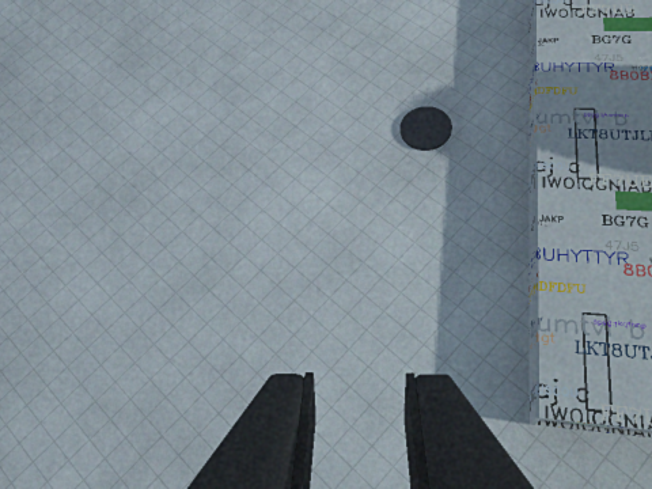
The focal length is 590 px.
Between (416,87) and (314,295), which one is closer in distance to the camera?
(314,295)

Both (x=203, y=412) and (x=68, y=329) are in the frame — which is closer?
(x=203, y=412)

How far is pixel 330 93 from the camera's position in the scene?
0.312 metres

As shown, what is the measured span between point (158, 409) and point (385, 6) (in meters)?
0.242

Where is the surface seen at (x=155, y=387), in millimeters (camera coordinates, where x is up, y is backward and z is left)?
(-62, -258, 73)

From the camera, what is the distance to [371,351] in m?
0.250

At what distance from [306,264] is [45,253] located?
0.431 ft

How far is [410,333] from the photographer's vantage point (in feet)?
0.821

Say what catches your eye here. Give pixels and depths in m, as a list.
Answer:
- coin (425, 128): 0.291 m

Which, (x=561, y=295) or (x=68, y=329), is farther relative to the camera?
(x=68, y=329)

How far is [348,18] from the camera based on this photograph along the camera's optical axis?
0.332 m

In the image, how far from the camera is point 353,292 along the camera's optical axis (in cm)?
26.2

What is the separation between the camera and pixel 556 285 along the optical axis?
0.232 m

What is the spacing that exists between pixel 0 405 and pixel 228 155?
0.154 metres

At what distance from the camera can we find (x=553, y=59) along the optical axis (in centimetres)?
27.8

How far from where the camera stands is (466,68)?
0.305 m

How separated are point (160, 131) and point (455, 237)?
166 mm

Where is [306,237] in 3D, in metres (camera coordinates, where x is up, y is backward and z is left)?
(0.003, -0.278, 0.009)
